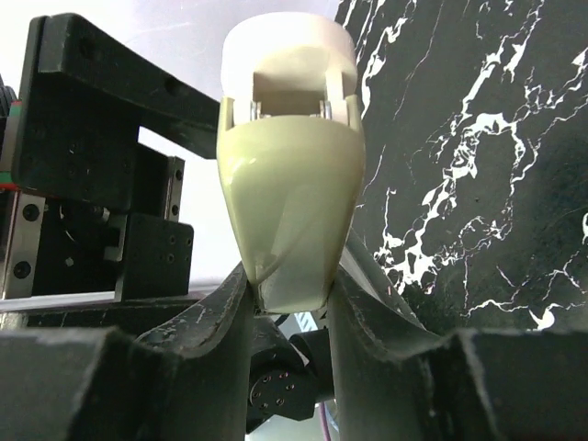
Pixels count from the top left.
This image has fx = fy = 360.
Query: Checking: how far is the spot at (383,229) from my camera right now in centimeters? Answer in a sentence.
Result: Measured from the camera, the spot at (383,229) is 32.6cm away.
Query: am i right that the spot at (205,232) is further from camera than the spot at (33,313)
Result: yes
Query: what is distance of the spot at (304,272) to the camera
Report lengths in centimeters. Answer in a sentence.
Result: The spot at (304,272) is at a depth of 10.7cm.
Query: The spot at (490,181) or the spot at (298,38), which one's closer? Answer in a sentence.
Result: When the spot at (298,38) and the spot at (490,181) are compared by distance to the camera, the closer is the spot at (298,38).
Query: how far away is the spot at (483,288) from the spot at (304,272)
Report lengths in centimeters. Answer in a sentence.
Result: Measured in 3D, the distance from the spot at (304,272) to the spot at (483,288) is 18.0cm.
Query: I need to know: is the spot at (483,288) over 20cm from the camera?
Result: yes
